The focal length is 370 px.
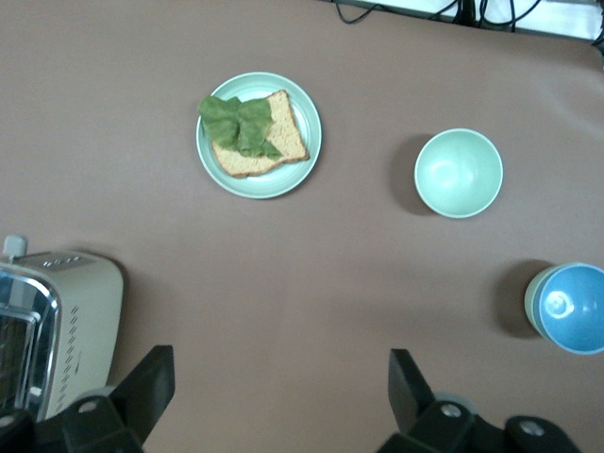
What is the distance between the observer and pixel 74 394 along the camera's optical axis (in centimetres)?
50.9

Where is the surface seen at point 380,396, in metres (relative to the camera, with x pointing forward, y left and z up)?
(0.622, -0.130, -0.284)

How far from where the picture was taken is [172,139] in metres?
0.61

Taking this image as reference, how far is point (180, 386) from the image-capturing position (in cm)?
62.6

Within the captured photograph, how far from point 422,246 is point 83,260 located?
0.54m

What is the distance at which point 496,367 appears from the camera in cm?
62.1

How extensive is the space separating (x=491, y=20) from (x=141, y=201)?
25.86 inches

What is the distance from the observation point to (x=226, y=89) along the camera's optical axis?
0.59 meters

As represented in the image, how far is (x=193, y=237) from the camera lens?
615 millimetres

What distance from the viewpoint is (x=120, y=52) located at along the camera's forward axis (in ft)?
1.97

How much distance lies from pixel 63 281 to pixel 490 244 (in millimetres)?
640

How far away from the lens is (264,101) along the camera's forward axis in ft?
1.90

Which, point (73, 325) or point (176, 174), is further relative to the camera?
point (176, 174)

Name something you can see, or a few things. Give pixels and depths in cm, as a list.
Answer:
- blue bowl [575,308]: 59.3 cm
- green bowl [530,299]: 57.6 cm

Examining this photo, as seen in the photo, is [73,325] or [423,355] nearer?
[73,325]

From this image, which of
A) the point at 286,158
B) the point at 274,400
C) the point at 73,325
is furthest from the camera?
the point at 274,400

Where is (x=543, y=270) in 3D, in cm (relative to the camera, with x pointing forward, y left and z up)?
(61.4, -40.3, -6.7)

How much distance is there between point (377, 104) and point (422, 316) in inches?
14.30
